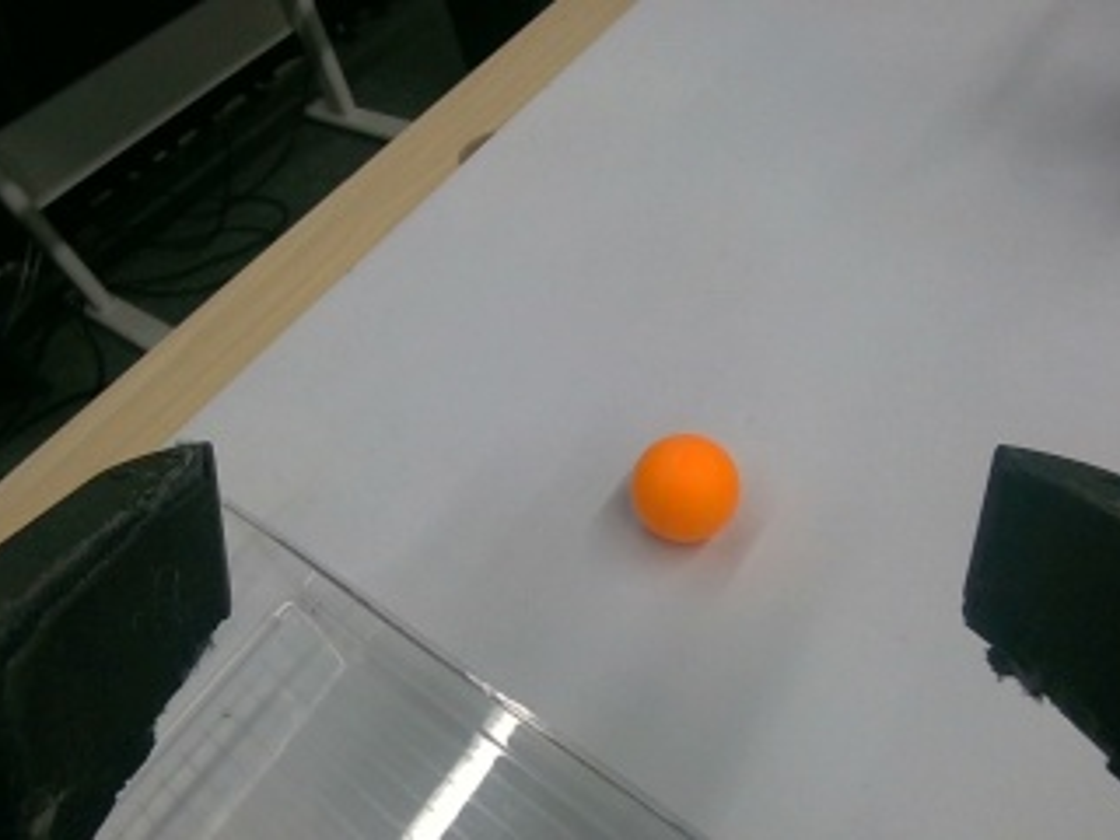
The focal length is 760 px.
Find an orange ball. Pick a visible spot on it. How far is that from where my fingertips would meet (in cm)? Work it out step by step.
Where the fingertips would meet: at (593, 470), depth ≈ 11.4 cm
Orange ball: at (684, 481), depth ≈ 27.7 cm
Ahead = object depth - fingertip depth = 27.7 - 11.4 = 16.3 cm
Right of the fingertips ≈ 4.7 cm
Down from the fingertips ≈ 1.5 cm
Total distance = sqrt(ahead^2 + right^2 + down^2) = sqrt(16.3^2 + 4.7^2 + 1.5^2) = 17.0 cm
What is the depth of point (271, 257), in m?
0.519
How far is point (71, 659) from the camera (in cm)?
6.0
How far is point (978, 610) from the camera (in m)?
0.085
